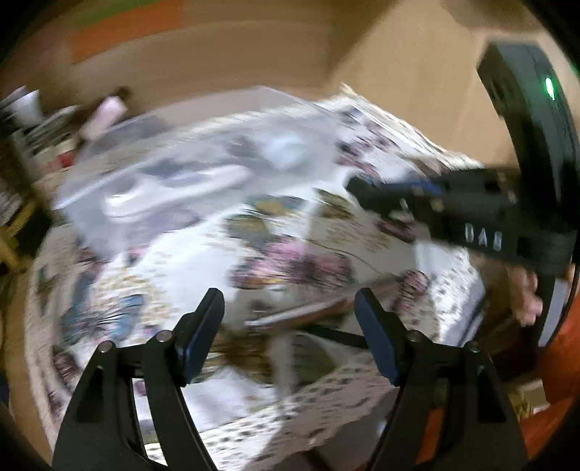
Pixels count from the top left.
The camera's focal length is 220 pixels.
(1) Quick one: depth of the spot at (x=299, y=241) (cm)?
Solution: 18.0 centimeters
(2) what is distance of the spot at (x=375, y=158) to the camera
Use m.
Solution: 0.285 meters
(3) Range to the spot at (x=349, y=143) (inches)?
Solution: 12.1 inches
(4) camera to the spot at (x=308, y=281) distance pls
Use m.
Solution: 0.156 meters
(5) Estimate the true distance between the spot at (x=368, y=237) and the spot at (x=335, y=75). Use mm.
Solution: 422 millimeters
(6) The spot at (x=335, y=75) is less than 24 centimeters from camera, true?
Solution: Nope
